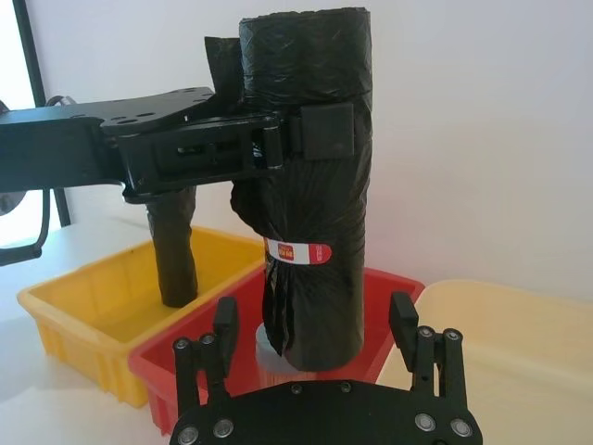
Has the spot at x=329, y=275 got more than 80 millimetres of space between it and the camera? (yes/no) Answer: yes
Verify: the spot at x=475, y=123 has smaller depth from the camera than the spot at x=55, y=144. (yes/no) Answer: no
How far is the spot at x=152, y=416 from me, looking through this camera (millimetres)? Roughly is fine. Answer: around 303 millimetres
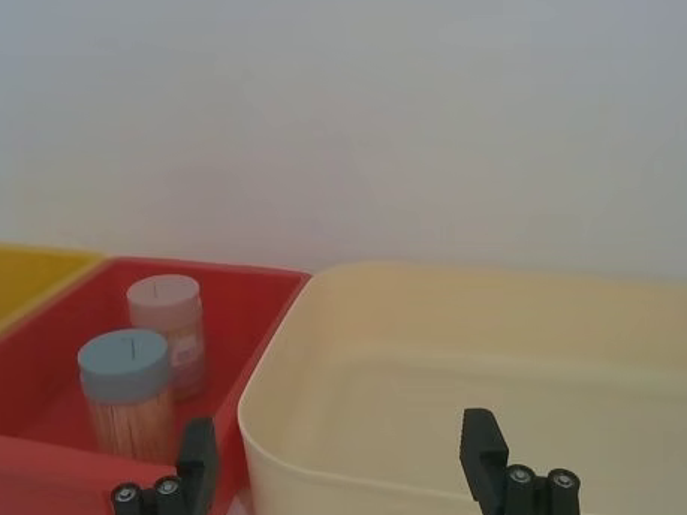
Has the spot at x=268, y=473 got more than 420 millimetres of space between it and the camera? (yes/no) Answer: no
Verify: the spot at x=24, y=352 has smaller depth from the camera than the spot at x=654, y=163. (yes/no) Answer: yes
How far is the spot at x=87, y=339 from me, looking through this camera (millimetres)? Roughly is fine. Answer: around 450 millimetres
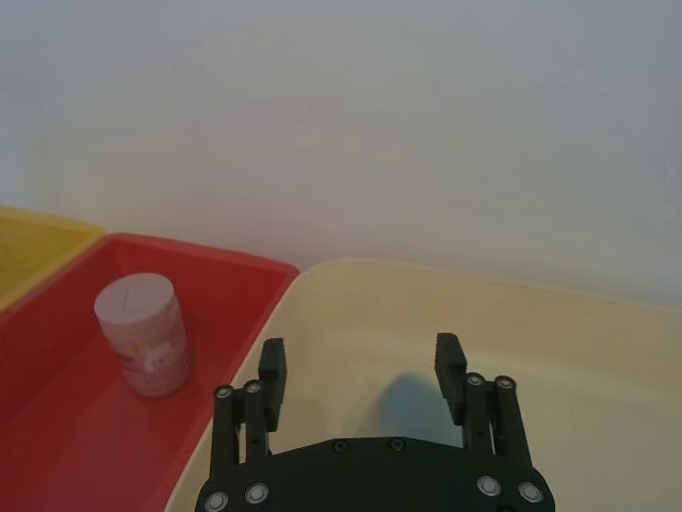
Has the spot at x=315, y=95 got more than 200 millimetres of space between it and the camera? (yes/no) Answer: yes
Verify: the spot at x=536, y=48 has smaller depth from the camera than the spot at x=214, y=194. (yes/no) Answer: yes
How far is the spot at x=326, y=329 from me, looking through this camera (millimetres)? Roughly is fine. Answer: around 349 millimetres
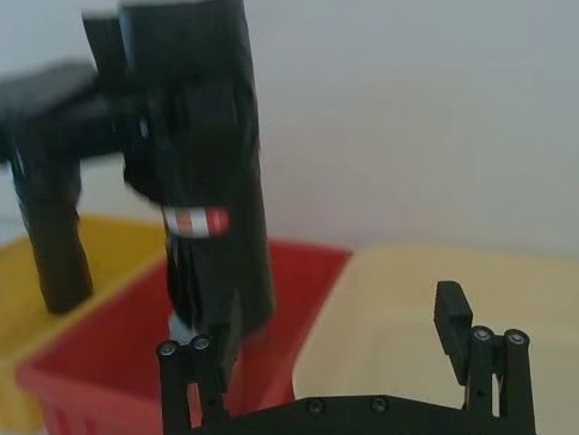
Has the spot at x=418, y=228 got more than 1000 millimetres of space between it and the camera? (yes/no) Answer: no
Verify: the spot at x=453, y=216 has smaller depth from the camera than the spot at x=297, y=217. (yes/no) Answer: yes
How far is the spot at x=316, y=160 from me, looking through this camera (millimetres)? Roughly is fine. Answer: around 539 millimetres
